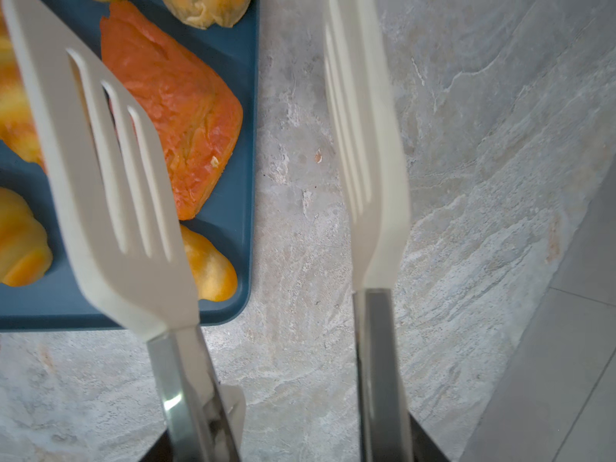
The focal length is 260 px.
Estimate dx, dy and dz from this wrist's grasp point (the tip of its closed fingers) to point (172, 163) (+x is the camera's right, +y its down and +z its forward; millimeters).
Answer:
(-96, -105, 104)

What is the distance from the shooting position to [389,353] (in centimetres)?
6.2

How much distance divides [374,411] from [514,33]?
38.3cm

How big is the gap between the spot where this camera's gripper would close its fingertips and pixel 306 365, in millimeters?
212

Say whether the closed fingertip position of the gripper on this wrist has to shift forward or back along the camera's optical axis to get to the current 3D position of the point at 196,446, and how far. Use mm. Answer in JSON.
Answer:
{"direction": "back", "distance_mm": 39}

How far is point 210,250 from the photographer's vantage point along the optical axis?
21.9 centimetres

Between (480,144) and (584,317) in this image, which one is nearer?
(480,144)

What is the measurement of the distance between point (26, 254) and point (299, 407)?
0.956 ft

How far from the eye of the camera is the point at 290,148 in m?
0.254

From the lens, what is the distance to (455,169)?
0.989 feet

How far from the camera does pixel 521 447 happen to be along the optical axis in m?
0.359

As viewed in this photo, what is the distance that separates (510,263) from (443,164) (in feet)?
0.490

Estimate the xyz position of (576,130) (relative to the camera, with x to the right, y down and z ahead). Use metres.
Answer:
(0.306, -0.106, 0.333)

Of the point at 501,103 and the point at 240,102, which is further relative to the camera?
the point at 501,103

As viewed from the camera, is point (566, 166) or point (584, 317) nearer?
point (566, 166)

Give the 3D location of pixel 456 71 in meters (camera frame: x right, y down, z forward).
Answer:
(0.149, -0.151, 0.288)

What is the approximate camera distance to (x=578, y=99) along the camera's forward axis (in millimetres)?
328

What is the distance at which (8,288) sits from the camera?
202 mm

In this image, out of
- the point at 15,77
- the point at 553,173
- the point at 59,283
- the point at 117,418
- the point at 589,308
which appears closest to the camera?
the point at 15,77

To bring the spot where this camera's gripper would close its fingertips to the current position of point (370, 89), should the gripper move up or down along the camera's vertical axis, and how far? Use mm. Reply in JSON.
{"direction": "up", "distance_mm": 88}

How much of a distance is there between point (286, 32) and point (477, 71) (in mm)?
201

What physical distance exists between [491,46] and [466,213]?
159 millimetres

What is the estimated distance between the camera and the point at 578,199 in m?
0.348

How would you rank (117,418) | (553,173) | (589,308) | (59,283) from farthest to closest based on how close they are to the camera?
1. (589,308)
2. (553,173)
3. (117,418)
4. (59,283)

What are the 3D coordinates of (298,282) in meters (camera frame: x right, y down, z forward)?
(-0.012, 0.052, 0.271)

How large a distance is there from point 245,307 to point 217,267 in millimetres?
63

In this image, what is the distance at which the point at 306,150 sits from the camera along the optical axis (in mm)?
258
